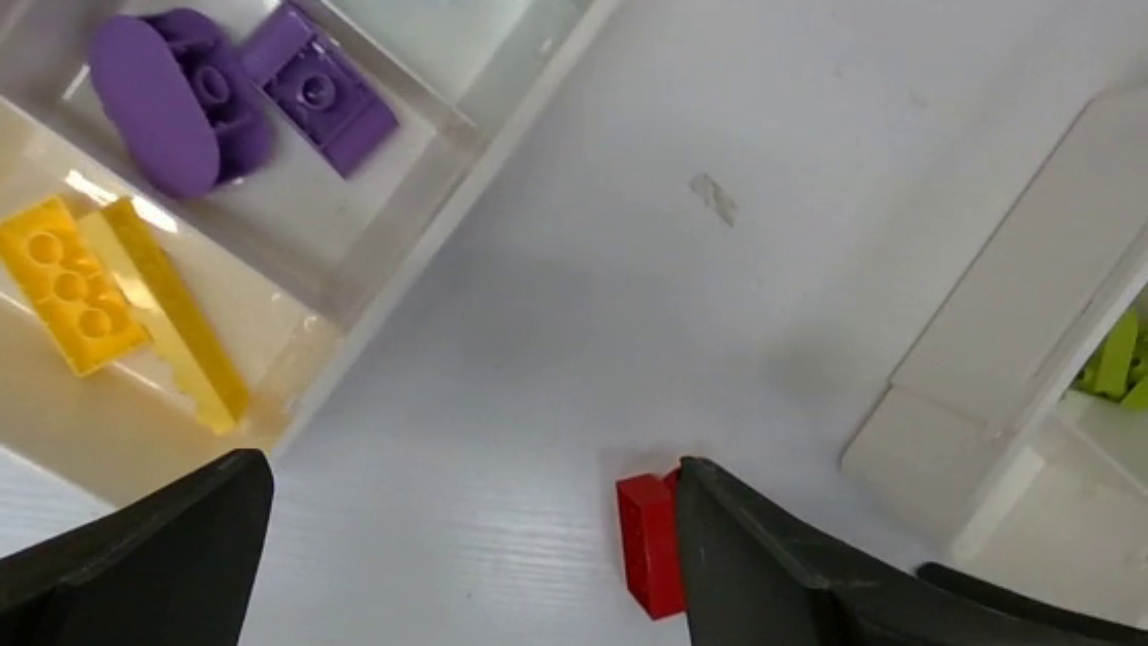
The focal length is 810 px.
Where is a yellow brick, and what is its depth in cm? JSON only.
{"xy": [66, 286], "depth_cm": 30.3}
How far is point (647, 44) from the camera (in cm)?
35.5
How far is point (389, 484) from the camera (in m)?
0.38
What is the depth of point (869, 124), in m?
0.39
